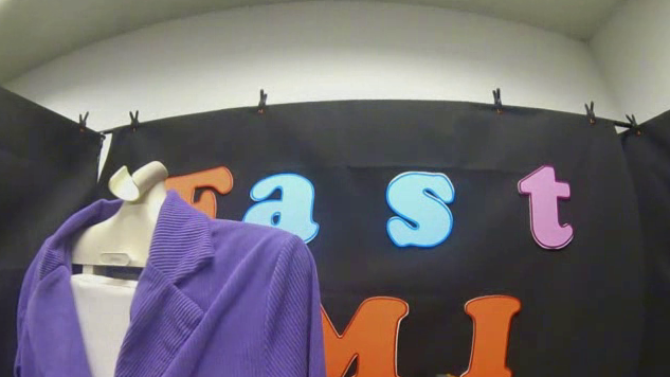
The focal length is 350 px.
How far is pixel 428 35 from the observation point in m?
1.845

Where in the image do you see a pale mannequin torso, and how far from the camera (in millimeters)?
(123, 249), 343 millimeters

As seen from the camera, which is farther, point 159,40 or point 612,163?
point 159,40

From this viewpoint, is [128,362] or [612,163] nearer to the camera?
[128,362]

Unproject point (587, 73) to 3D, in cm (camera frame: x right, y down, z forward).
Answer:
(161.1, -98.9, 173.0)

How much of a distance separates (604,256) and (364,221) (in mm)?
811

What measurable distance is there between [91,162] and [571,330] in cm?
190.6

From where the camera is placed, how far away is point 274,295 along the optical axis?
0.295 meters

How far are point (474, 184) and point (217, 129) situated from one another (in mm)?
925

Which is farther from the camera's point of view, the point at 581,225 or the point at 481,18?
the point at 481,18

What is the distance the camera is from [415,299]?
2.914 ft

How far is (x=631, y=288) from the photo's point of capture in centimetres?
79.9

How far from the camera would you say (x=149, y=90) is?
1.776 meters

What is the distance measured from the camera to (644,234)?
0.886 m

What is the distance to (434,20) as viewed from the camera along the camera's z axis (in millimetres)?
1915

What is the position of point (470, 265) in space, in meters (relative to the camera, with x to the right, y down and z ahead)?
(0.383, 0.239, 0.903)

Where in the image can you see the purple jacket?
[213, 355]

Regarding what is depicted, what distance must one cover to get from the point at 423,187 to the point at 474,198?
159 millimetres

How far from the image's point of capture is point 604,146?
1044 mm
